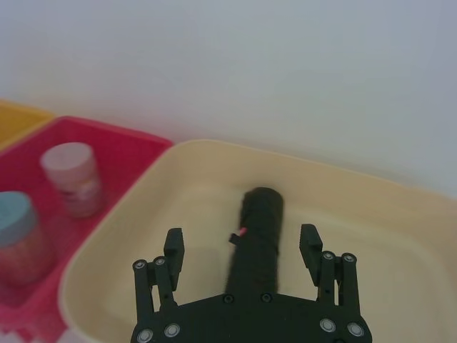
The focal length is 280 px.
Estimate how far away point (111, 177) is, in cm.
34.7
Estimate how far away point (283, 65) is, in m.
0.265
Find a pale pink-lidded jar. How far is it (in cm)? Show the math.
Position in the image: (68, 163)
Edge pixels: (57, 189), (96, 168)
Apparent size = sqrt((96 - 57)^2 + (189 - 168)^2) = 44 px
Actual size ≈ 4.2 cm
Depth = focal length * actual size / apparent size = 280 * 4.2 / 44 = 26.7 cm
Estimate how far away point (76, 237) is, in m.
0.285
